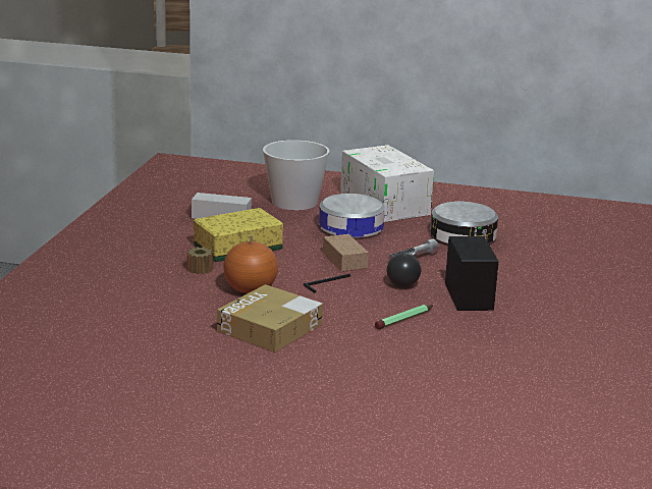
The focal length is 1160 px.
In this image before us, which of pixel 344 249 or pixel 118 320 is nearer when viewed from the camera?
pixel 118 320

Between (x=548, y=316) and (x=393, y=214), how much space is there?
32.2cm

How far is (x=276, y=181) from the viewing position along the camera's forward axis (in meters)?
1.57

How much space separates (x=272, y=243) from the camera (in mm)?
1440

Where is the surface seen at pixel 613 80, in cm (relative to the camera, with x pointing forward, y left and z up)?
(178.7, -43.8, 24.9)

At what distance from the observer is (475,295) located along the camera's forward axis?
1.30m

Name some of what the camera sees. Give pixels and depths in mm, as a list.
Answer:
- box (471, 273): 1286 mm
- block (217, 205): 1525 mm
- can (351, 215): 1476 mm
- gear (200, 260): 1367 mm

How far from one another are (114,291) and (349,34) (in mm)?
719

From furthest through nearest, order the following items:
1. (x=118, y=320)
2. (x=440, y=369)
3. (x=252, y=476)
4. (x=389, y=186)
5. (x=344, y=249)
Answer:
(x=389, y=186) > (x=344, y=249) > (x=118, y=320) > (x=440, y=369) > (x=252, y=476)

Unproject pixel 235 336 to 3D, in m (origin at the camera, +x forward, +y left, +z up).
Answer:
(1.219, 0.095, -0.097)

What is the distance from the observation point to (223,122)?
1958mm

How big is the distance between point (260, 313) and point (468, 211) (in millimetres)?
395

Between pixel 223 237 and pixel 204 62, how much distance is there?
24.01 inches

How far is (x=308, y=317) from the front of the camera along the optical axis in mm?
1229

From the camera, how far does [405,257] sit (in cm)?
134.0

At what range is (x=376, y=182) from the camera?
1549 millimetres

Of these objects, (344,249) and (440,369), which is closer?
(440,369)

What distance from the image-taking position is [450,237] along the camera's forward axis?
1.34m
